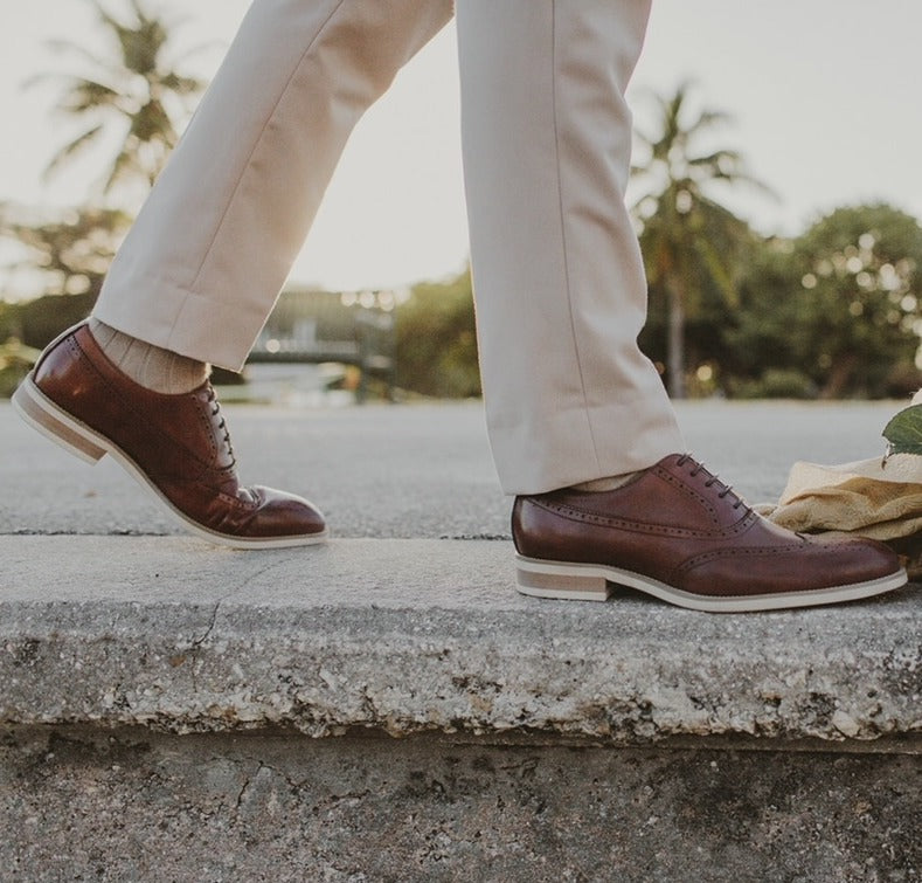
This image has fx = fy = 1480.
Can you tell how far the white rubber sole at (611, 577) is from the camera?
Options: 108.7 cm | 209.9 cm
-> 108.7 cm
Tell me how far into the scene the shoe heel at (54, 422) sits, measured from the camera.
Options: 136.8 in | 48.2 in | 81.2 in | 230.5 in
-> 48.2 in
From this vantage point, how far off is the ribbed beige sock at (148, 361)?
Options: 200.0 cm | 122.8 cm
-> 122.8 cm
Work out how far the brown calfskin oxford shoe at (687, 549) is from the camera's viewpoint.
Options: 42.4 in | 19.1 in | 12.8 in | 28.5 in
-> 42.4 in
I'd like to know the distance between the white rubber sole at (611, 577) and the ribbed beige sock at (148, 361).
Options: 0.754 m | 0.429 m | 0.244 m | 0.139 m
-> 0.429 m
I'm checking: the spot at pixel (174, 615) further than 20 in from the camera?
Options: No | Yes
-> Yes
